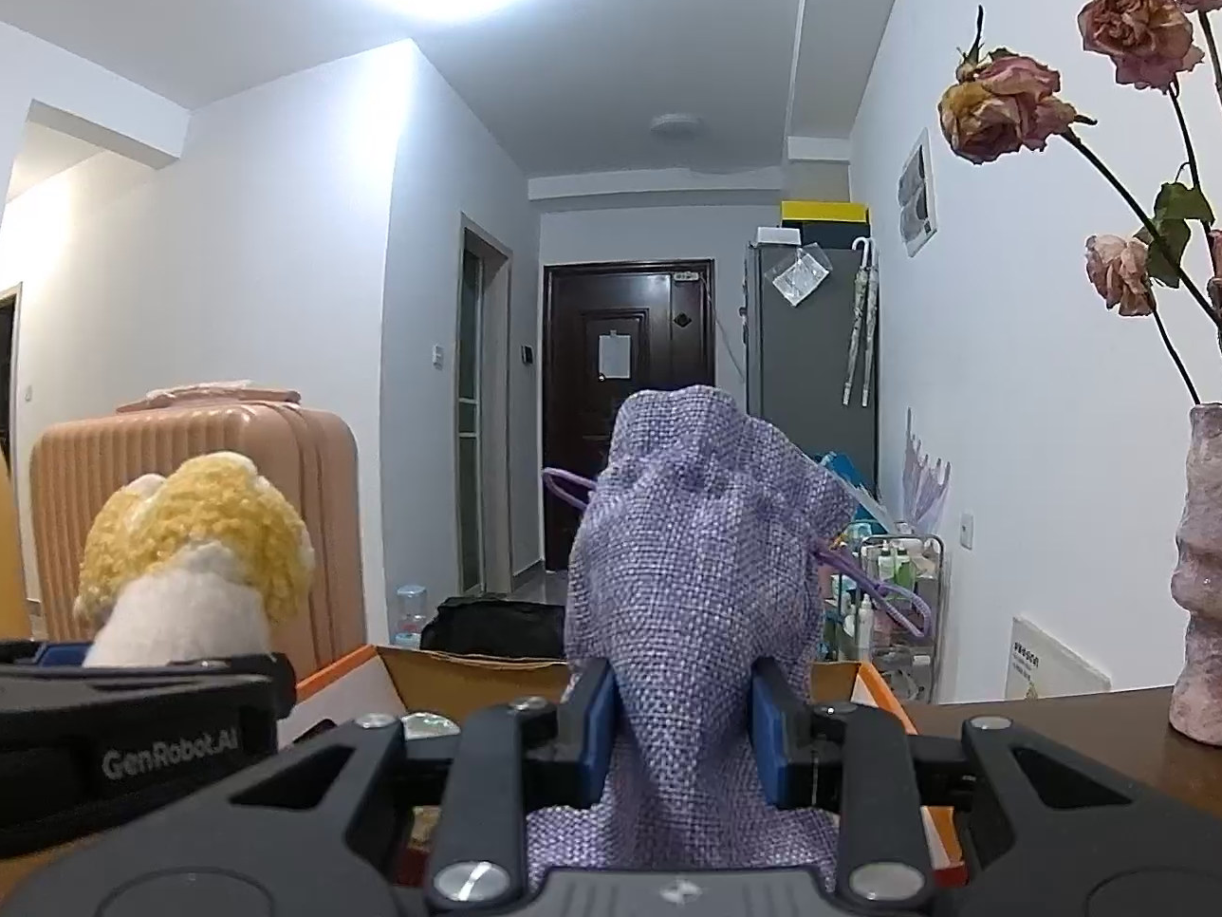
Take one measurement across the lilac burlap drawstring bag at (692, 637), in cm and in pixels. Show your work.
True size ≈ 6.0 cm
Opposite edges: (565, 631), (816, 644)
Size in pixels = √((816 - 565)² + (644 - 631)²) = 251 px
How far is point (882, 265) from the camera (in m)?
2.70
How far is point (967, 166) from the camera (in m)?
1.56
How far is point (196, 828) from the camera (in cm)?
5.8
